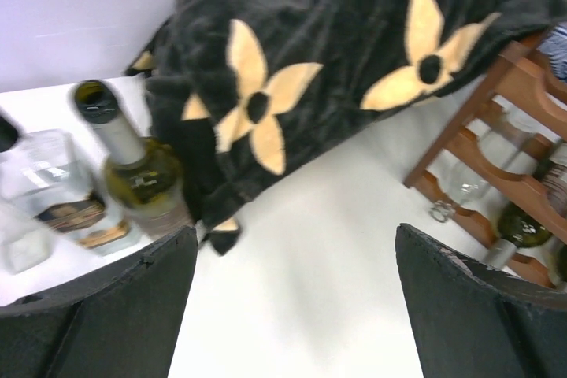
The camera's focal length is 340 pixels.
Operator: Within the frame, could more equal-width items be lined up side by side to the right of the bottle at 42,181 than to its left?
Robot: Yes
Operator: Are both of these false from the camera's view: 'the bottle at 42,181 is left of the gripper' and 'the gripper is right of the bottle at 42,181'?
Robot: No
